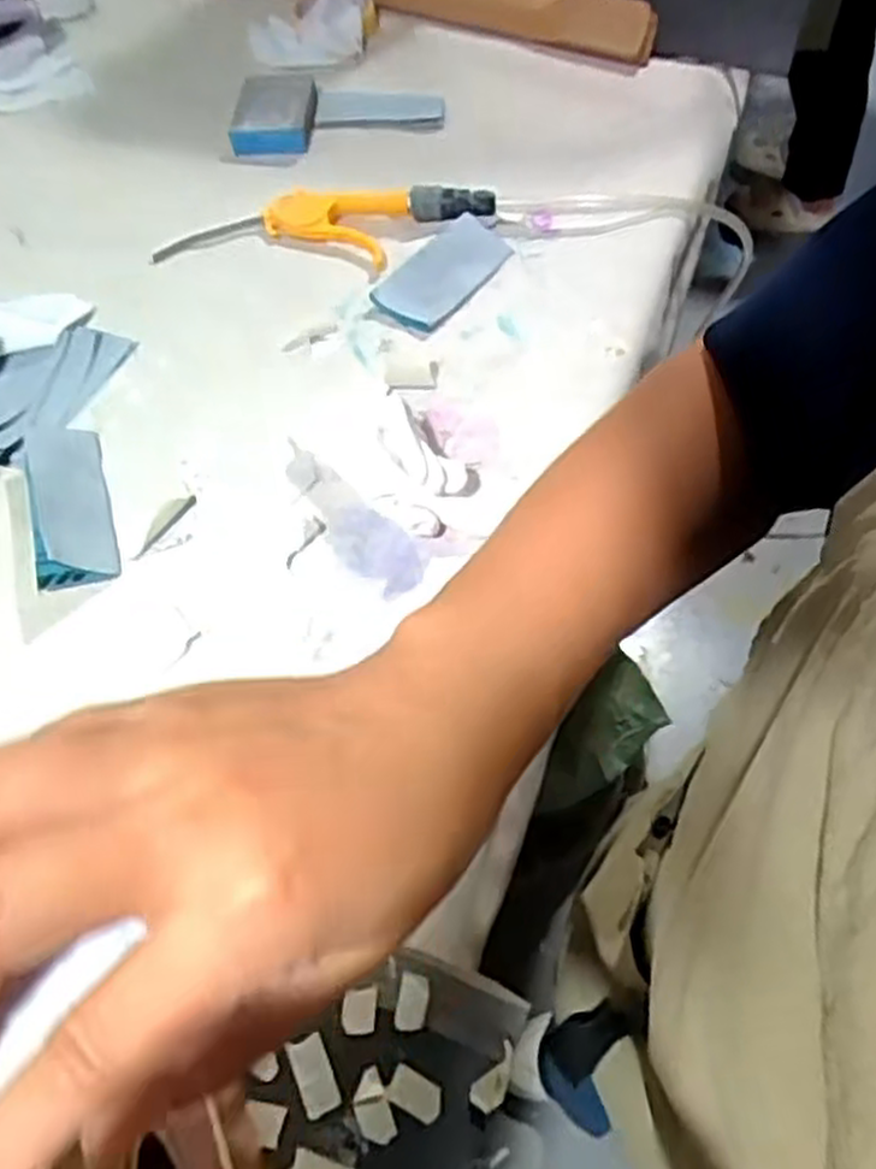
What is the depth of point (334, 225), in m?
0.752
